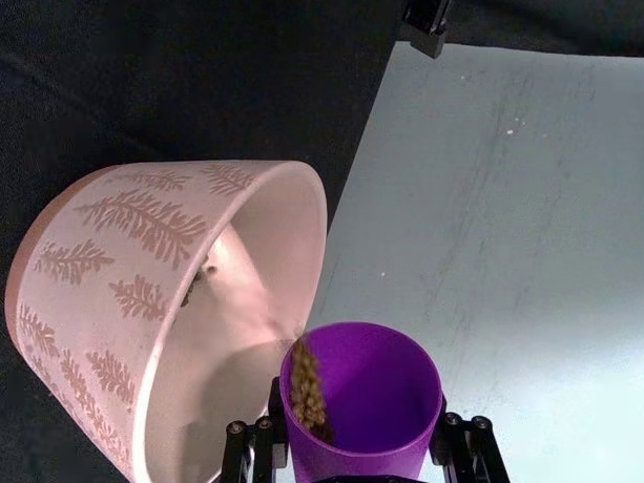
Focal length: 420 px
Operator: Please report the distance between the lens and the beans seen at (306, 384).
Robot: 157 mm
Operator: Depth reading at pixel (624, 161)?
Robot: 696 mm
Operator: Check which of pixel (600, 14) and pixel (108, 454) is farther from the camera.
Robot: pixel (600, 14)
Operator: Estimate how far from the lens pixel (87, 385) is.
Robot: 118 mm
